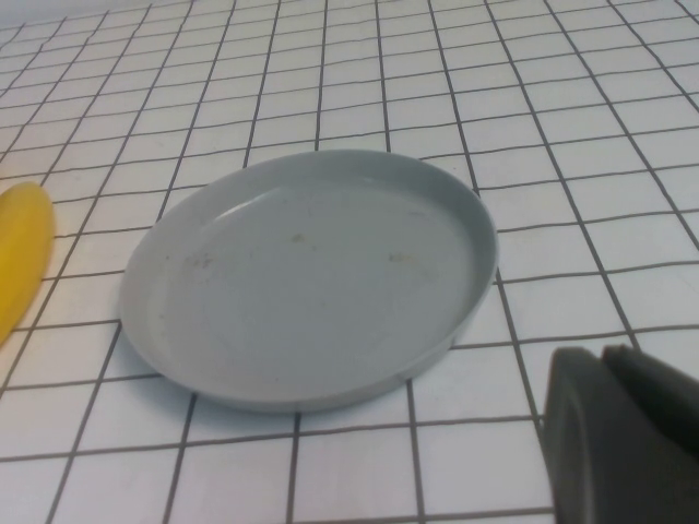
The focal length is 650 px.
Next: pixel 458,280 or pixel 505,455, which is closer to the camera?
It's pixel 505,455.
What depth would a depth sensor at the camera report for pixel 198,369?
30.1 cm, roughly.
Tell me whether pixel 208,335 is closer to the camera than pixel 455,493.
No
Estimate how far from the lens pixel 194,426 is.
Estimated at 27.9 cm.
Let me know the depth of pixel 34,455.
Looks like 27.8 cm.
